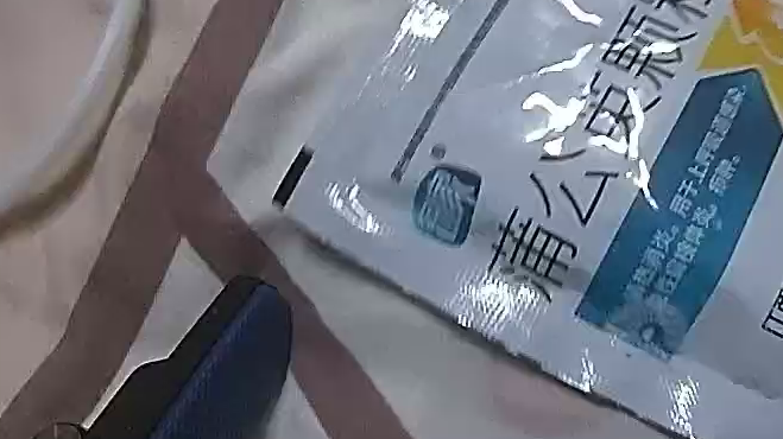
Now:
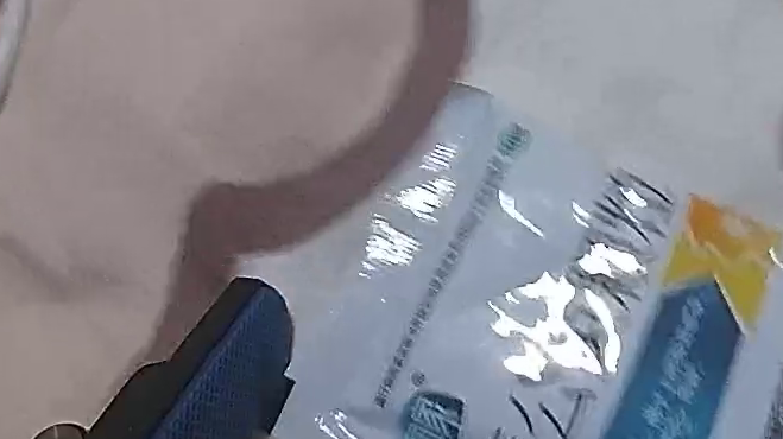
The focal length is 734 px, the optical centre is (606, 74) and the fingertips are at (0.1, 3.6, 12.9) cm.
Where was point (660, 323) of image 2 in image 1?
[694, 107]
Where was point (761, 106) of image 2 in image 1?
out of view
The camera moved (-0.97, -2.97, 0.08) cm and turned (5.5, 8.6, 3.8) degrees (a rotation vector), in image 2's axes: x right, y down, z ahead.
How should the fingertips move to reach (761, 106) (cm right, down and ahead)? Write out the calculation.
Match in image 1: out of view, so can't triangulate
Depth by eye ≈ 14.0 cm
Right of the camera = (x − centre x) × depth ÷ focal length = (761 − 606) × 14.0 ÷ 734 = 3.0 cm
Down from the camera = (y − centre y) × depth ÷ focal length = (106 − 74) × 14.0 ÷ 734 = 0.6 cm
Offset = (right, down, depth) − fingertips = (3.0, 0.6, 14.0) − (0.1, 3.6, 12.9) = (2.9, -3.0, 1.1) cm
Would the fingertips close on that exact spot? no
